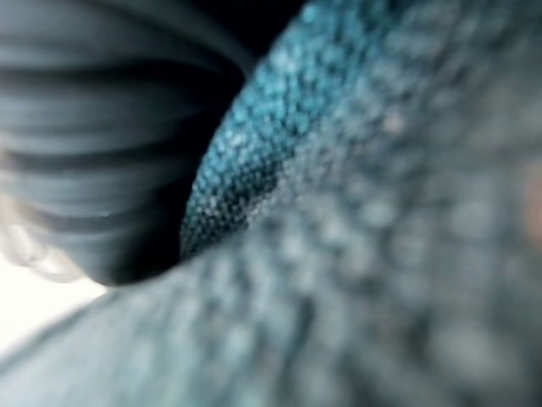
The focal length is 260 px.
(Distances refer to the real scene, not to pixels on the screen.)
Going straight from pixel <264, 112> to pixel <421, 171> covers 41 mm.
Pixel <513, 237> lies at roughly 67 mm from the camera.
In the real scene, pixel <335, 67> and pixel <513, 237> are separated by 64 mm, point to point.
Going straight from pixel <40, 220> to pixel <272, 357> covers 71 mm.
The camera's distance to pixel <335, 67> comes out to 63 mm.
